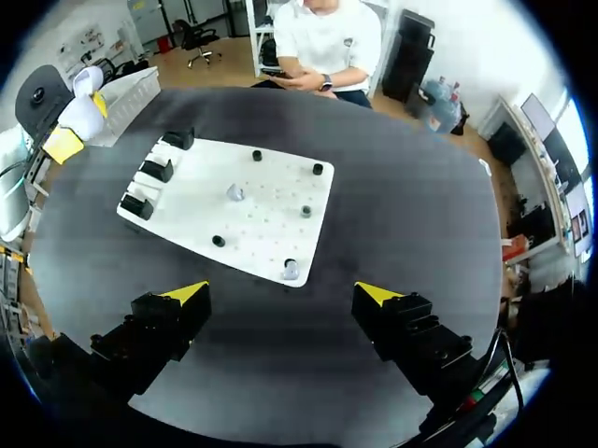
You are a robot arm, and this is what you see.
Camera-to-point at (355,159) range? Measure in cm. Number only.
26.1

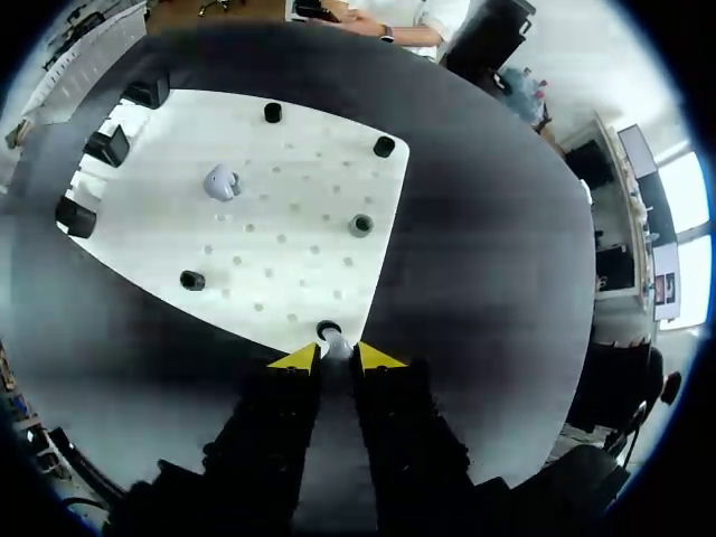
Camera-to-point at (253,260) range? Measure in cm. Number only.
12.5

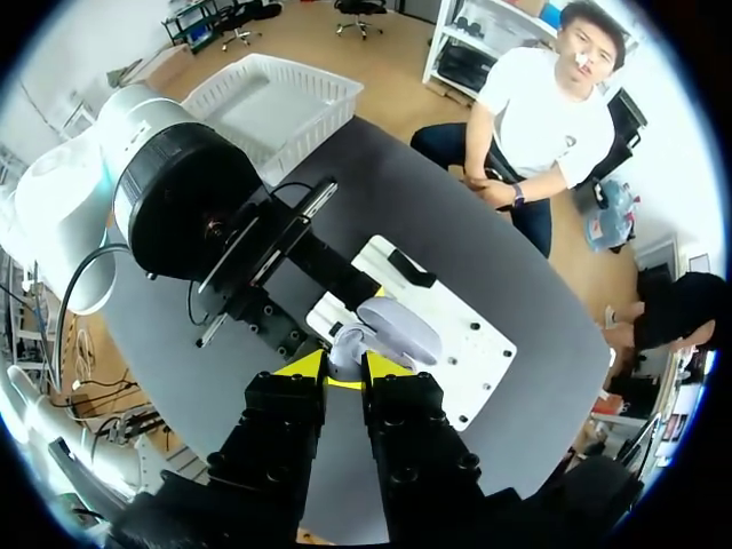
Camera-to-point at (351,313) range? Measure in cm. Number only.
31.9

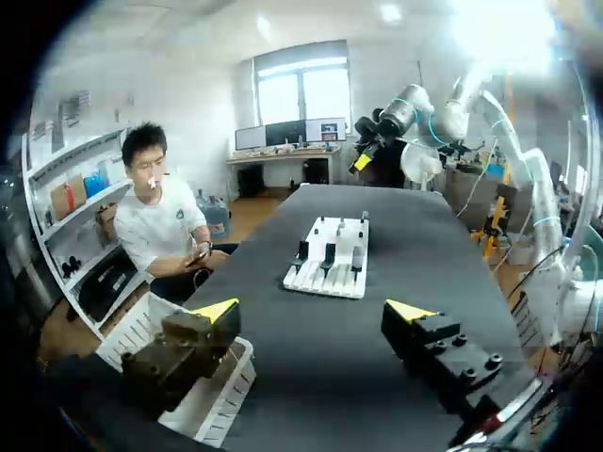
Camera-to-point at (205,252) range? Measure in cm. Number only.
67.6

